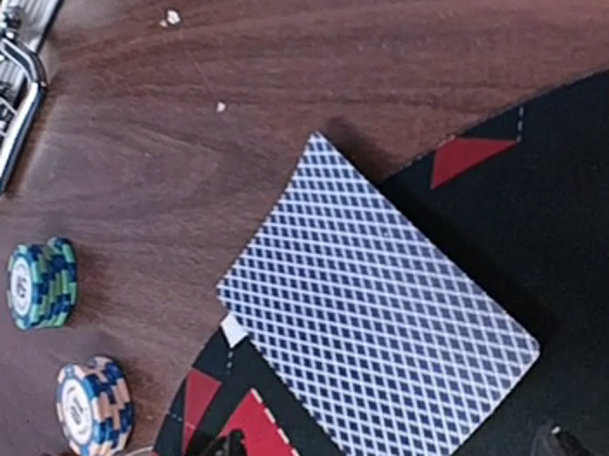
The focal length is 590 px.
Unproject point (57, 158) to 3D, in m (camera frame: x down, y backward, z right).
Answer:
(-0.033, -0.285, -0.128)

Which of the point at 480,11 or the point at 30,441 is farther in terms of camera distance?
the point at 30,441

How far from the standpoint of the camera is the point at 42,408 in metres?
0.293

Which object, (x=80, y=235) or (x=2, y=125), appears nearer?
(x=80, y=235)

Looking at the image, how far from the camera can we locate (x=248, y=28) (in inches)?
7.59

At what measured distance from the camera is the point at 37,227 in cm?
29.9

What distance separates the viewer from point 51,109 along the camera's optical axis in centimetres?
29.7

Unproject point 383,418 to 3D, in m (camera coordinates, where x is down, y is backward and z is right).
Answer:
(0.049, -0.145, 0.019)

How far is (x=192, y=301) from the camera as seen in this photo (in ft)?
0.671

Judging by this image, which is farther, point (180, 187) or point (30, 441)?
point (30, 441)

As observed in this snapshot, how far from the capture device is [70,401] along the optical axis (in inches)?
9.21

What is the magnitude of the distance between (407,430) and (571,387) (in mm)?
43

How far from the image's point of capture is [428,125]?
0.145 meters

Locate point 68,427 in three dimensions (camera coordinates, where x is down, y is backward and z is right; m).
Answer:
(0.089, -0.236, -0.105)

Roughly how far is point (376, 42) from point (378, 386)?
9.3 cm

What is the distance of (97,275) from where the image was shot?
25.0cm

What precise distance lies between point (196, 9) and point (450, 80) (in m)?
0.117

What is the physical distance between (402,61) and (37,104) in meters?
0.234

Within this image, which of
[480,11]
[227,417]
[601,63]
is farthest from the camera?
[227,417]

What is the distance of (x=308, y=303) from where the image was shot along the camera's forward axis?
16.0 cm

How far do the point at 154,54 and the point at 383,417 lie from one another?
168 millimetres

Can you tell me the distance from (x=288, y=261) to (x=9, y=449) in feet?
0.941

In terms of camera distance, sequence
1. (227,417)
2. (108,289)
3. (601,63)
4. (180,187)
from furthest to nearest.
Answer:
(108,289)
(180,187)
(227,417)
(601,63)
